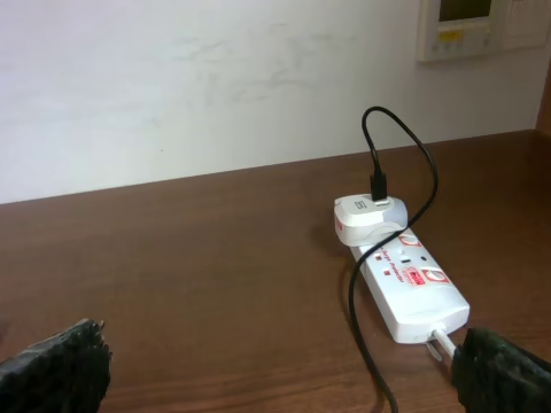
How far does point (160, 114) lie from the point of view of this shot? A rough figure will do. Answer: 0.57 metres
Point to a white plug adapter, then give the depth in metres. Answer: (367, 218), 0.36 metres
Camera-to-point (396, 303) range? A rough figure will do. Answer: 0.30 metres
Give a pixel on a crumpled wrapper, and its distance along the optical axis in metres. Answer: No crumpled wrapper in view, so I can't say.
